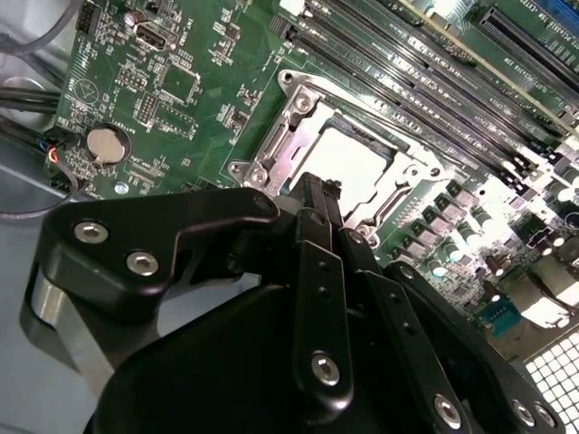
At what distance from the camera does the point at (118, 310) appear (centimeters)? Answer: 6.8 cm.
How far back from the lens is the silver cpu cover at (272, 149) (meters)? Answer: 0.187 m.
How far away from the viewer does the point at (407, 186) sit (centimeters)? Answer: 19.6 cm.
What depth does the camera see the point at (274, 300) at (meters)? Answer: 0.084 m.
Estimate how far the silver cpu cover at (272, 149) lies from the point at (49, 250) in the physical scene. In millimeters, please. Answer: 132 mm.
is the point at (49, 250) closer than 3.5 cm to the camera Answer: No.
